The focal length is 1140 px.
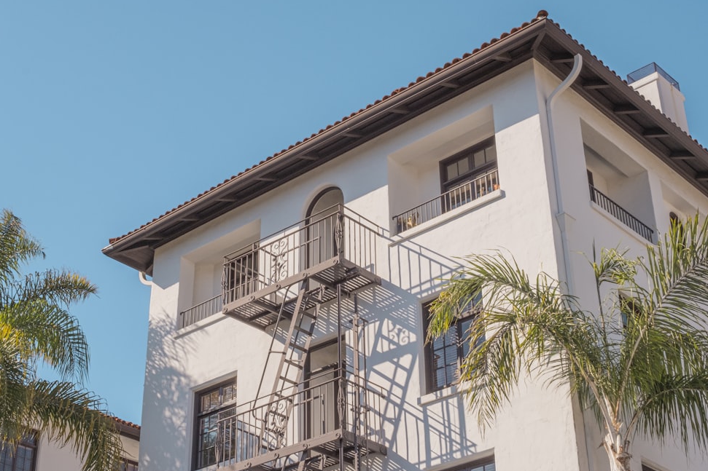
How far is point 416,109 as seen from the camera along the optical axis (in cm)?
1928

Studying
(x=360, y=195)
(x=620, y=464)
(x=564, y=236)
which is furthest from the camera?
(x=360, y=195)

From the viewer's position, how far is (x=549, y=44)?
58.5 ft

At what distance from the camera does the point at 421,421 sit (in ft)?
55.6

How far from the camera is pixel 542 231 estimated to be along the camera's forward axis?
54.7ft

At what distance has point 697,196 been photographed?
21186mm

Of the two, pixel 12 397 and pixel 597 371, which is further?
pixel 12 397

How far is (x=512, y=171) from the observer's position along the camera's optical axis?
57.6 ft

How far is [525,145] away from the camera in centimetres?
1760

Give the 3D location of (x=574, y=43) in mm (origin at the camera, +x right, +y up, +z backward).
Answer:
(3421, 2981, -17678)

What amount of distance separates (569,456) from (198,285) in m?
10.2

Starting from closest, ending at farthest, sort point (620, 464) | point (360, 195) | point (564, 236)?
point (620, 464)
point (564, 236)
point (360, 195)

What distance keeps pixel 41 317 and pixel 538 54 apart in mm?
9325

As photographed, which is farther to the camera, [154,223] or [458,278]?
[154,223]

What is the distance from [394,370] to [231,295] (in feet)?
16.7

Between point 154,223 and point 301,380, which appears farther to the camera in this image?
point 154,223

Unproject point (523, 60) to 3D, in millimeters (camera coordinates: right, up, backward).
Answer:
(2680, 2772, -18082)

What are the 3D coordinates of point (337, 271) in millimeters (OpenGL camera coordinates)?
(-270, -587, -18390)

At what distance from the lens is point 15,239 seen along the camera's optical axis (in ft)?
69.1

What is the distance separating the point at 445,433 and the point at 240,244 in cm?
732

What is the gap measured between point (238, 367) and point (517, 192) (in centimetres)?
620

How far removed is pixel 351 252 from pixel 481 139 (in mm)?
2907

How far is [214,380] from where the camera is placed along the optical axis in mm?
20746
